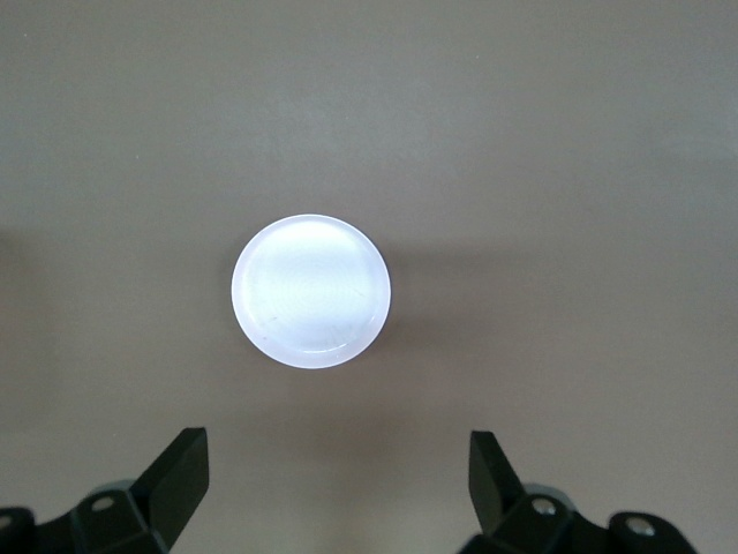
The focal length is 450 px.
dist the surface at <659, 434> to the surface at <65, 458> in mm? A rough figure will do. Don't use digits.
Seven hundred seventy-nine millimetres.
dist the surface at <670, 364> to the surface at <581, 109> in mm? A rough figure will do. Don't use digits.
Three hundred forty-six millimetres.
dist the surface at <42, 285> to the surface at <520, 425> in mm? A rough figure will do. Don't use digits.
Six hundred seventeen millimetres.
